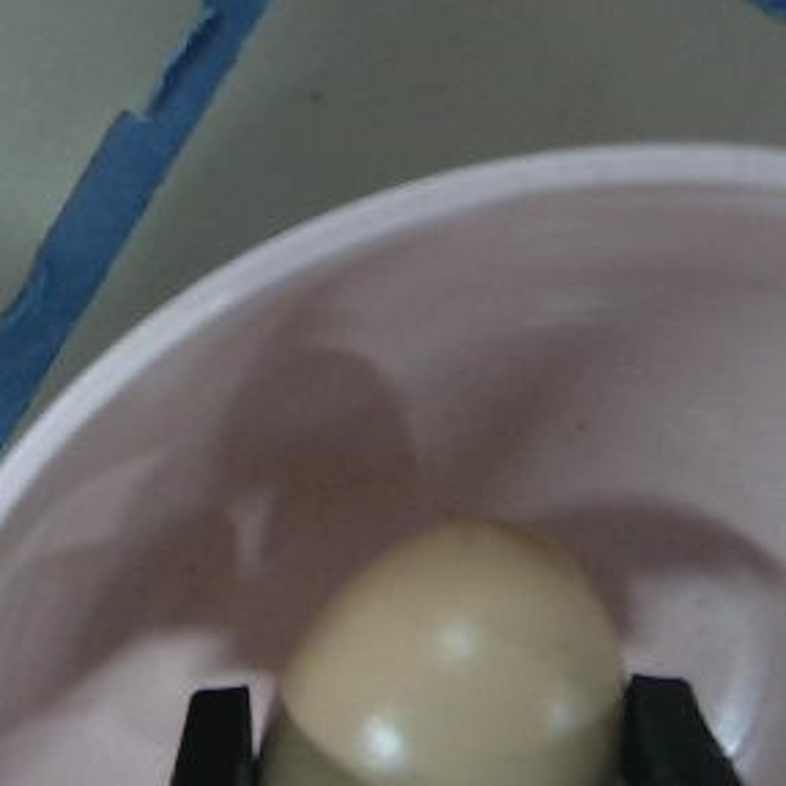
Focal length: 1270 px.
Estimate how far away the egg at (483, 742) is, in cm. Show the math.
Actual span ≈ 4.2 cm
Opposite edges: (267, 742), (617, 742)
Apparent span = 617 - 267 = 350 px
Depth = focal length * actual span / apparent span = 1270 * 4.2 / 350 = 15.2 cm
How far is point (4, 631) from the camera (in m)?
0.139
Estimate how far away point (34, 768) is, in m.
0.154
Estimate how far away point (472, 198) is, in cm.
15.0
